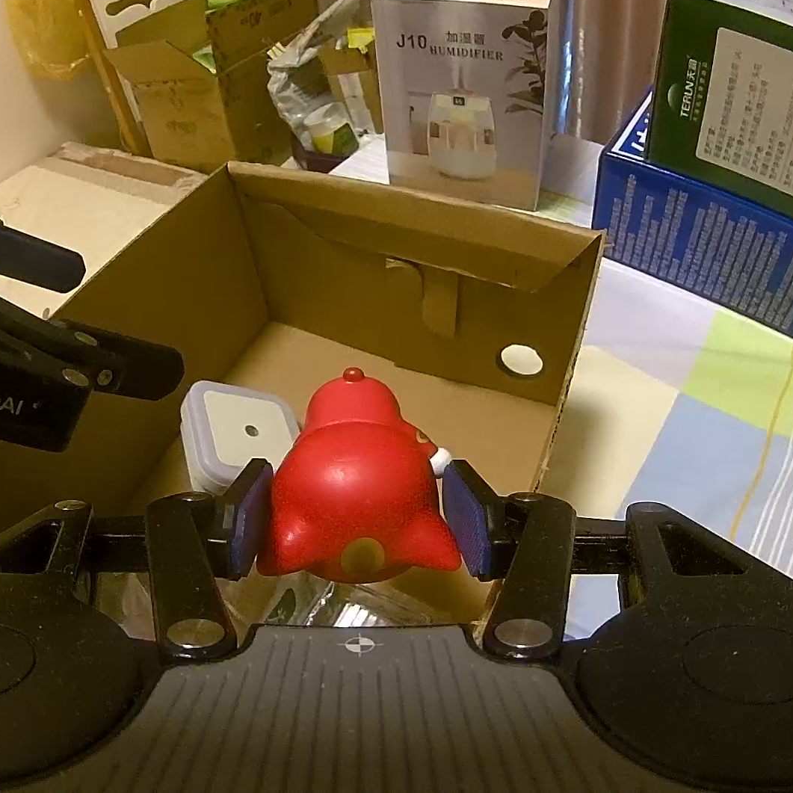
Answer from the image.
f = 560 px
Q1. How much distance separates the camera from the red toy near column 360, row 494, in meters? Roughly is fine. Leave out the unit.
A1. 0.12

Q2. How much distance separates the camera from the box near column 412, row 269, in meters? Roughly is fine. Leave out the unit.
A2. 0.29

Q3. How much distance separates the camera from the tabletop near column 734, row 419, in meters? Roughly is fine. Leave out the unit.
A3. 0.29

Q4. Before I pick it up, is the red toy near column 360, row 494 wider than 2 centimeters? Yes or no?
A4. Yes

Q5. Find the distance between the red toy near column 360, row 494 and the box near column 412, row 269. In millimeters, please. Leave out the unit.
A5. 187

